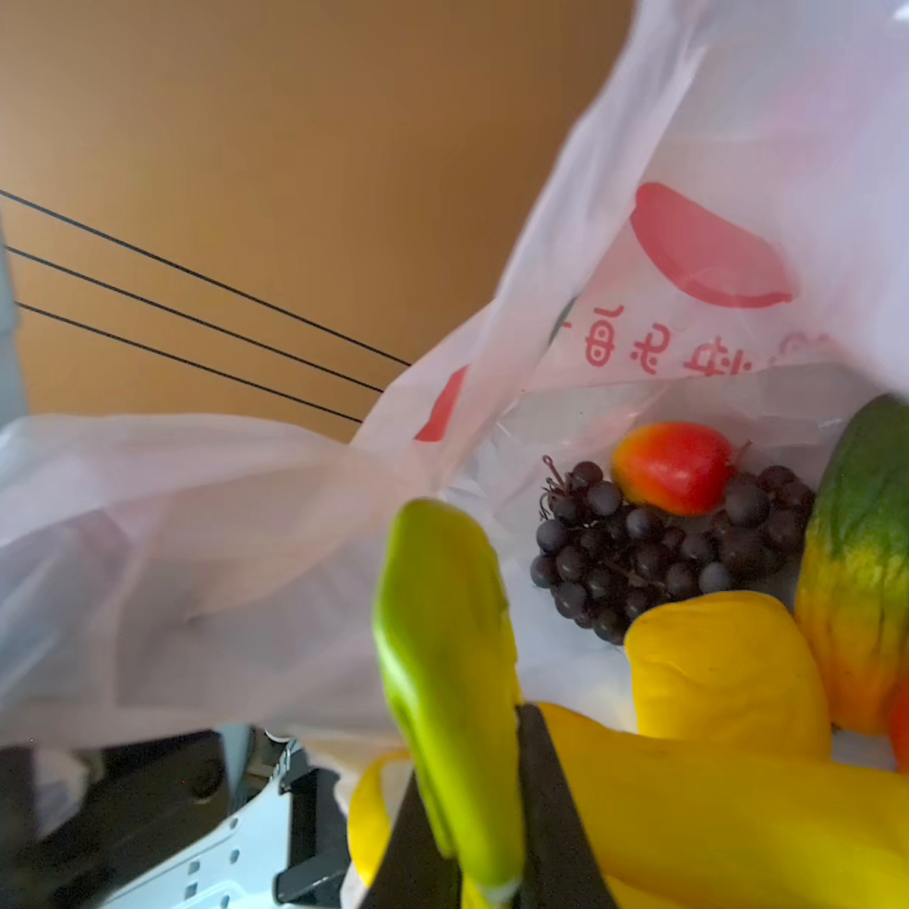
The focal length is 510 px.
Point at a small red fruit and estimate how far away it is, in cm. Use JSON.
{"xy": [673, 469], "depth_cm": 24.9}
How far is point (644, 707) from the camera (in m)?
0.204
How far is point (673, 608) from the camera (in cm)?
21.0
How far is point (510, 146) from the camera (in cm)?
44.1
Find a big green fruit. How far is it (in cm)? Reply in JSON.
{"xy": [888, 568], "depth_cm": 18.0}
